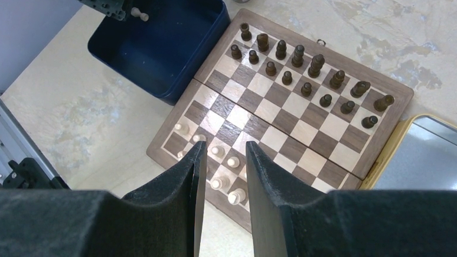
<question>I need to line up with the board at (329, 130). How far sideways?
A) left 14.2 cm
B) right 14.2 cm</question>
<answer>B) right 14.2 cm</answer>
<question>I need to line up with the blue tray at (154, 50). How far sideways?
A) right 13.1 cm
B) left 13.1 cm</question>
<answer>B) left 13.1 cm</answer>
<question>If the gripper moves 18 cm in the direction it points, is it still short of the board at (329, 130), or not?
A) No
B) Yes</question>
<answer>A) No</answer>
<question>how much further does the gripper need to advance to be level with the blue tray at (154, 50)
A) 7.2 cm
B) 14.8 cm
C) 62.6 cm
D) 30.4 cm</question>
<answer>D) 30.4 cm</answer>
